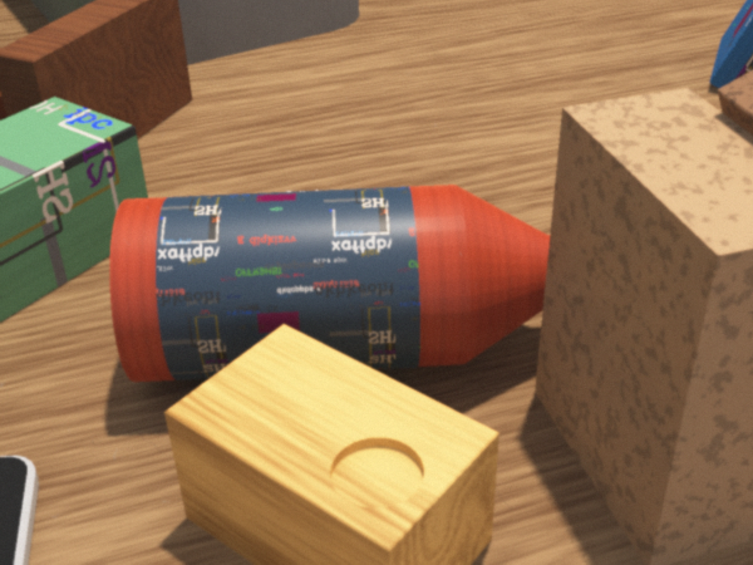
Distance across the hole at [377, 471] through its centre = 25 mm
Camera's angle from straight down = 54°
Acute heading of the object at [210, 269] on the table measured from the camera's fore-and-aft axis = 88°
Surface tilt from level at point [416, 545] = 90°
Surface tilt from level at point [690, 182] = 0°
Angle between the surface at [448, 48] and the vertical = 90°
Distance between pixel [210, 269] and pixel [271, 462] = 82 mm
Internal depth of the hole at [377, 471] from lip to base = 4 mm
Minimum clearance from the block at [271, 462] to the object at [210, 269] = 7 mm
